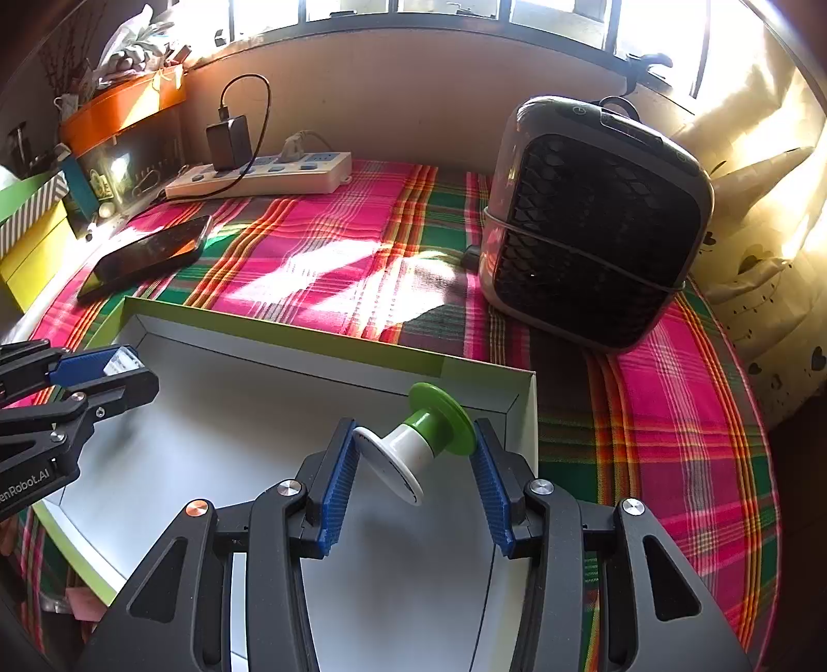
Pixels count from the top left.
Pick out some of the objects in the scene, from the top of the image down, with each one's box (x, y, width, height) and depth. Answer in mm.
black portable heater: [479, 97, 234, 254]; 119 mm
black power adapter: [206, 104, 47, 68]; 266 mm
white plug: [277, 130, 56, 33]; 298 mm
white power strip: [165, 152, 187, 46]; 276 mm

